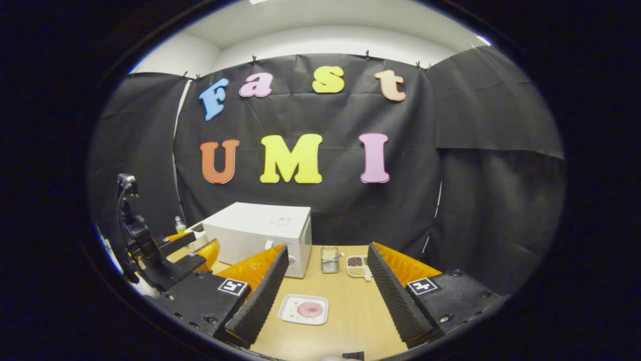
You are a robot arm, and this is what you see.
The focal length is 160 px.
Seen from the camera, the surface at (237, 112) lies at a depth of 31.4 in.
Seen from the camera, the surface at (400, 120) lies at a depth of 29.8 in.
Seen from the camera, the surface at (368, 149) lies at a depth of 32.2 in.
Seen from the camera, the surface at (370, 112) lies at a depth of 30.8 in.
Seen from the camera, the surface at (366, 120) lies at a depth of 31.4 in.
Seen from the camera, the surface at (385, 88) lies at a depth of 29.1 in.
